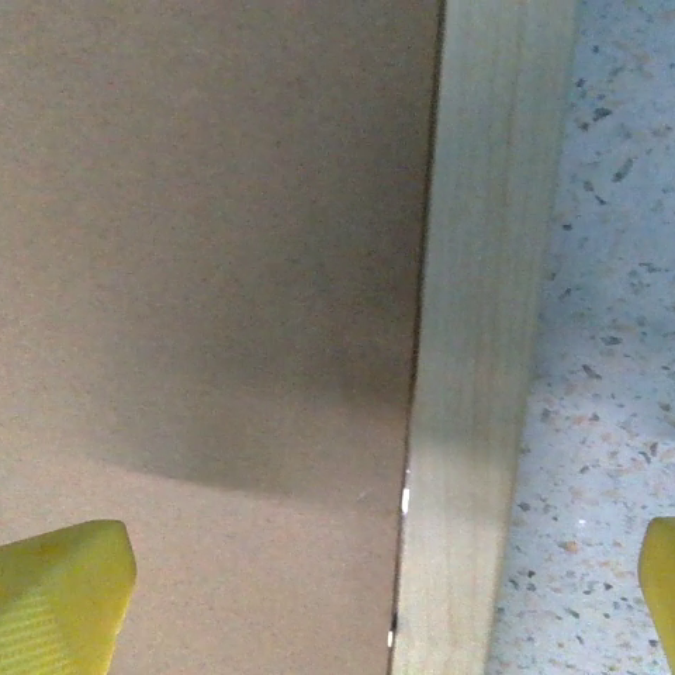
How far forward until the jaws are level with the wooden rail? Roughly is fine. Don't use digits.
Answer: three centimetres
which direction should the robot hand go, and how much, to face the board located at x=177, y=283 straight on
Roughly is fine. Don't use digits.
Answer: five centimetres to the left; three centimetres up
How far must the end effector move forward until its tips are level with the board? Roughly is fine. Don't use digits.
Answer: five centimetres
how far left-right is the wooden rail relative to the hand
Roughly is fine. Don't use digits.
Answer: two centimetres to the right
